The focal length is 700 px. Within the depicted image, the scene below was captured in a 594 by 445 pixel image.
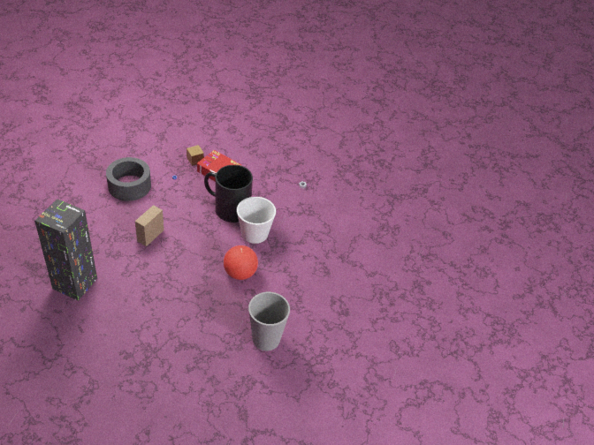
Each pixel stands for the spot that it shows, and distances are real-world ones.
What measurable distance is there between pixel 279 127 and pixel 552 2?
4.096 feet

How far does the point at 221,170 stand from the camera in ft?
5.379

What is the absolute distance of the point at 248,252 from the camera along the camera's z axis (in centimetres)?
151.9

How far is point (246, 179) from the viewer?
1.665 meters

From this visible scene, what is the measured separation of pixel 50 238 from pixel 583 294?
1.159 metres

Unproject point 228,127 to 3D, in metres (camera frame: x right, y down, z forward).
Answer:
(-0.187, -0.258, 1.909)

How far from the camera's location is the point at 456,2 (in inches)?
97.95

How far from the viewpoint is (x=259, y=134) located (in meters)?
1.899

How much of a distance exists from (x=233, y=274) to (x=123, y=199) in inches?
14.55

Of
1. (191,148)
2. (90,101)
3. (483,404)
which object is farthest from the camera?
(90,101)

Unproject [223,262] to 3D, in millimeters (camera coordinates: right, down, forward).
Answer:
(-166, 91, 1579)

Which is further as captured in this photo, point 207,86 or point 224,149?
point 207,86

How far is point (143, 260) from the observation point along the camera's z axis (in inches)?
61.55

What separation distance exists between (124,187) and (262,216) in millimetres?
335

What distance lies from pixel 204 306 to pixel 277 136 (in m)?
0.599

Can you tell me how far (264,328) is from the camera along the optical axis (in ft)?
4.445

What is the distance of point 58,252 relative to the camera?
1.370 meters

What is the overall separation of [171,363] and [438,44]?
1425 mm

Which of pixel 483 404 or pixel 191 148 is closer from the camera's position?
pixel 483 404

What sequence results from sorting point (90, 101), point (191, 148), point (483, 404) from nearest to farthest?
point (483, 404) → point (191, 148) → point (90, 101)

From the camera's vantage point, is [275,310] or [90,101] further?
[90,101]

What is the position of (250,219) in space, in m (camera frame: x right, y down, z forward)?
(-0.110, -0.007, 1.654)

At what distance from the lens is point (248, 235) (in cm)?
160.5
